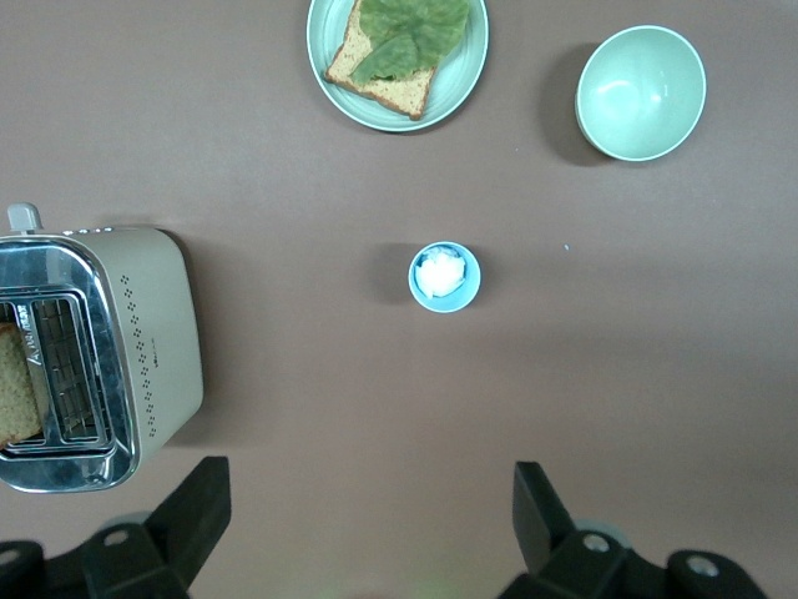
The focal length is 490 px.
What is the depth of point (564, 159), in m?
0.57
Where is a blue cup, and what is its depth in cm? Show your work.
Location: (455, 300)
Endpoints: (445, 241), (445, 312)
Apparent size = 312 - 241 = 71 px
True size ~ 8.0 cm
Distance = focal length * true size / apparent size = 490 * 8.0 / 71 = 55.2 cm
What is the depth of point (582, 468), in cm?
65.3
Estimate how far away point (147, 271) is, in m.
0.50
